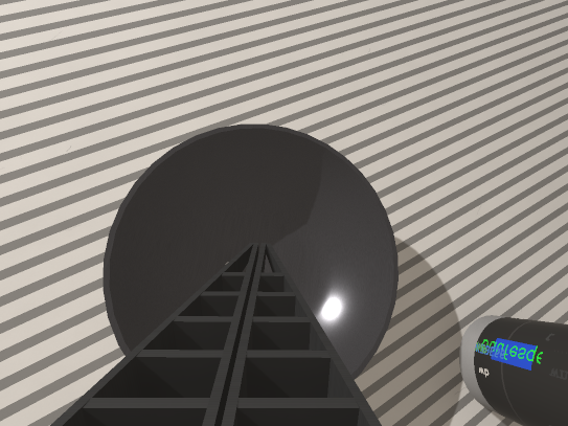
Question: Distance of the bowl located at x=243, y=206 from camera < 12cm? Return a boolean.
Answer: False

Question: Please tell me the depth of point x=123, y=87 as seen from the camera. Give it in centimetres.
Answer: 23.3cm.

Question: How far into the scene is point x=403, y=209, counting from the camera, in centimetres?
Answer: 25.4cm.

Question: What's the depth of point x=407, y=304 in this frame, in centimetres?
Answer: 23.8cm.

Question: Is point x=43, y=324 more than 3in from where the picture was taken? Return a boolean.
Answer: True

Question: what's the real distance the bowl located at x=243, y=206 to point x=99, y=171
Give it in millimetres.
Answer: 100mm.

